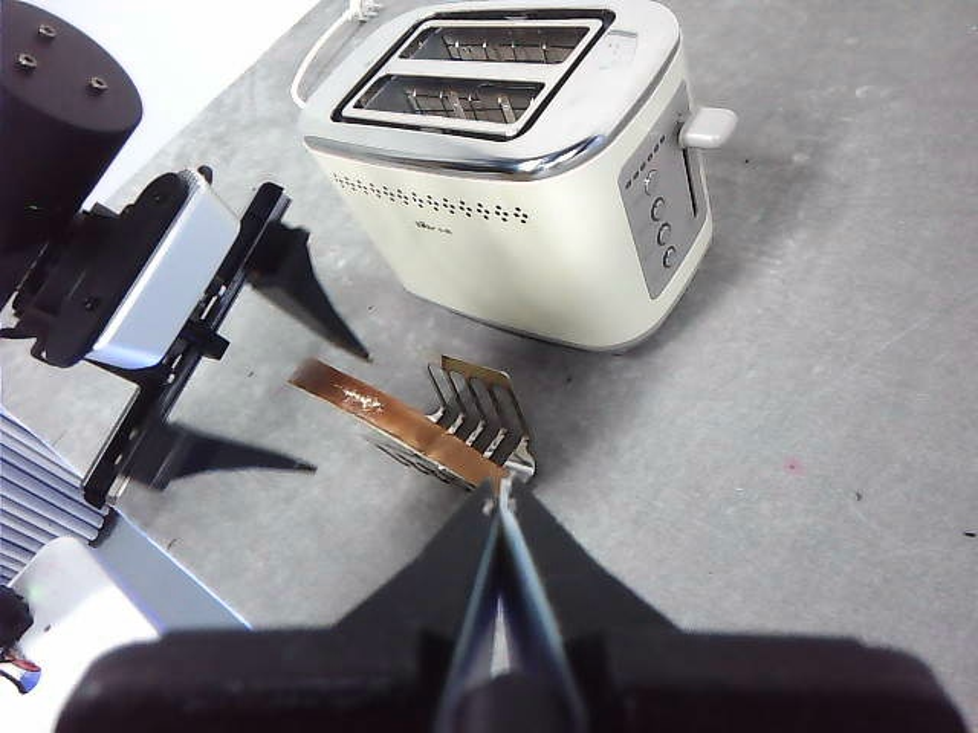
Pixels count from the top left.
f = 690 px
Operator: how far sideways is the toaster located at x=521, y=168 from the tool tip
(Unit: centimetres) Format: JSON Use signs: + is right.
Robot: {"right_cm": 1.0}
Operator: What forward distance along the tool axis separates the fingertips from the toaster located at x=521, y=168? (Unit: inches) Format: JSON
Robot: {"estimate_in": 10.5}
